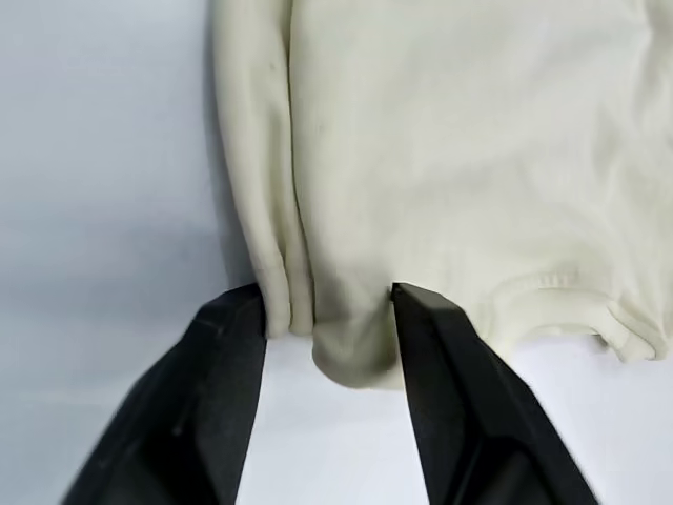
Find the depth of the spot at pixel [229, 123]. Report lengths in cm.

About 7.8 cm

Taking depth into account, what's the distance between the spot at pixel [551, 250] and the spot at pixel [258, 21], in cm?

About 14.2 cm

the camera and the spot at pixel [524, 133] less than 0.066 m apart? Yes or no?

No

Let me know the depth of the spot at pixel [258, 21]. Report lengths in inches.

About 3.1 in

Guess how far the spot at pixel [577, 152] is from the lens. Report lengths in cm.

About 14.7 cm

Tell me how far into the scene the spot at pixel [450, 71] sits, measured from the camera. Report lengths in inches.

About 4.3 in

